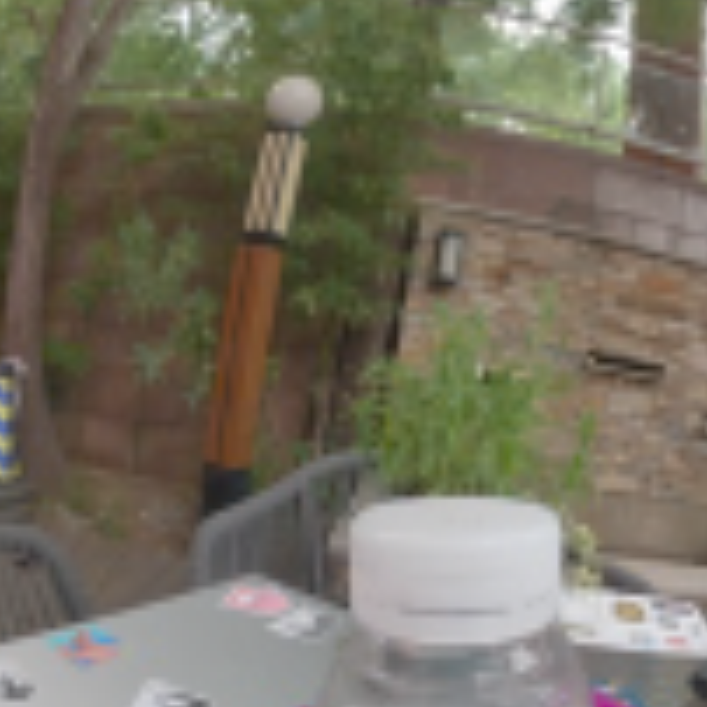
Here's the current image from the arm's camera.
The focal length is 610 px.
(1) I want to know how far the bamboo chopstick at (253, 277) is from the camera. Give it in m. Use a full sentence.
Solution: I'd need a view that shows the bamboo chopstick, and this one doesn't.
(2) What is the true 3D distance from the brick wall at (647, 318) to the point at (619, 528)? Give it in m. Tell me briefly.
Solution: ~1.2 meters
